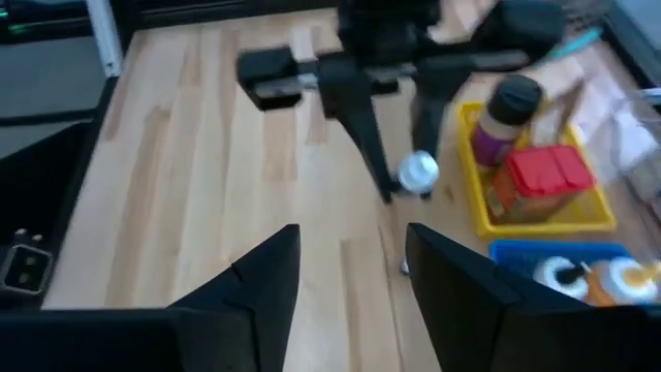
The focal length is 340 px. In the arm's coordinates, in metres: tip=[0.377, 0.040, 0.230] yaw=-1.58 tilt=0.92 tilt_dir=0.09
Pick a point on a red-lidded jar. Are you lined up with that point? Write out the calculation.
Red-lidded jar: at (537, 185)
Where the gripper would land if lowered vertically: (372, 338)
Gap right in the image ≈ 0.147 m
Gap up in the image ≈ 0.106 m
Image right, in the arm's axes = (cos(yaw), sin(yaw)) = (cos(-1.58), sin(-1.58)) = (-0.009, -1.000)
Image up, in the arm's axes = (-sin(yaw), cos(yaw)) = (1.000, -0.009)
Move = gap right × image right + gap up × image up = 0.147 × (-0.009, -1.000) + 0.106 × (1.000, -0.009) = (0.105, -0.148) m
Target = tip + move = (0.377, 0.040) + (0.105, -0.148) = (0.482, -0.108) m
Length of the move = √(0.105² + (-0.148)²) = 0.181 m
Lined up (within 0.02 m)? 0.181 ≥ 0.02, so no
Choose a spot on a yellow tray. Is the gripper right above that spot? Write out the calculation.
Yellow tray: at (553, 227)
Where the gripper would land if lowered vertically: (372, 338)
Gap right in the image ≈ 0.163 m
Gap up in the image ≈ 0.080 m
Image right, in the arm's axes = (cos(yaw), sin(yaw)) = (cos(-1.58), sin(-1.58)) = (-0.009, -1.000)
Image up, in the arm's axes = (-sin(yaw), cos(yaw)) = (1.000, -0.009)
Move = gap right × image right + gap up × image up = 0.163 × (-0.009, -1.000) + 0.080 × (1.000, -0.009) = (0.079, -0.164) m
Target = tip + move = (0.377, 0.040) + (0.079, -0.164) = (0.456, -0.124) m
Length of the move = √(0.079² + (-0.164)²) = 0.182 m
Lined up (within 0.02 m)? 0.182 ≥ 0.02, so no
